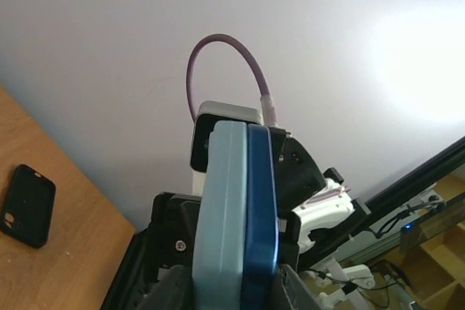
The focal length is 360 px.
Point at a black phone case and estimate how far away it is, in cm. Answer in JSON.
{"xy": [24, 219], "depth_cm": 53.4}
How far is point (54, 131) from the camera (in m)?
0.784
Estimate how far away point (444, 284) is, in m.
3.663
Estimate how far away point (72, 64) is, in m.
0.754
